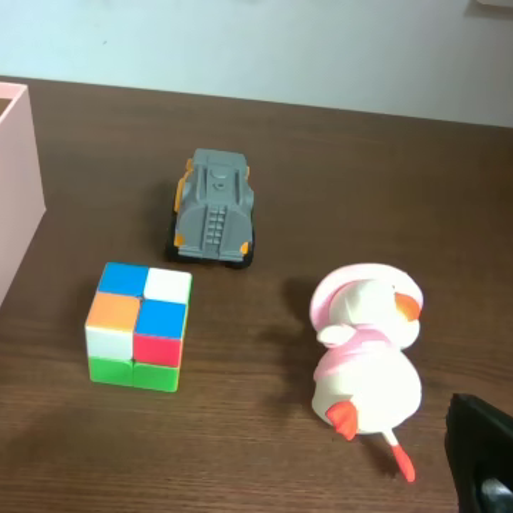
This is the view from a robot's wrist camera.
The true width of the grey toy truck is 5.3 cm.
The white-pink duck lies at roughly 24.0 cm from the camera.
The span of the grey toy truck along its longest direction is 8.3 cm.
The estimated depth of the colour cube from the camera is 23.7 cm.
